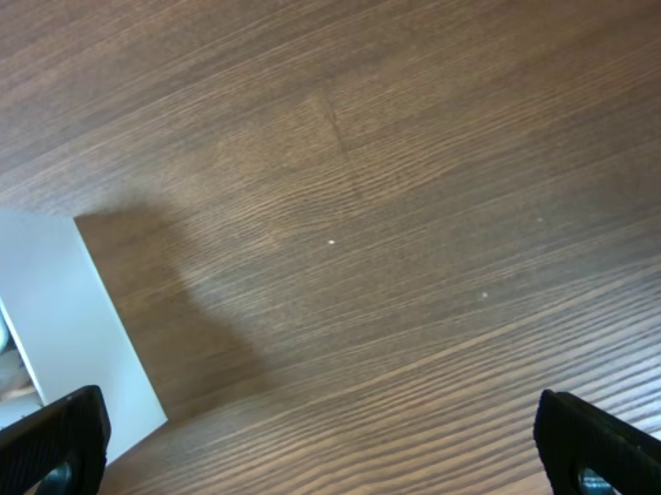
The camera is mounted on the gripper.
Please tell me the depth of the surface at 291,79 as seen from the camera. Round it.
14 in
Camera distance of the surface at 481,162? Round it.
13 in
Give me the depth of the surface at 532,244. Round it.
13 in
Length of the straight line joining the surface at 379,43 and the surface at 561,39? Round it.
5 in
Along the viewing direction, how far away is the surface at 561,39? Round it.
13 in
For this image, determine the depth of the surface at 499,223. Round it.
13 in
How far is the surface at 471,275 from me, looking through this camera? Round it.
13 in
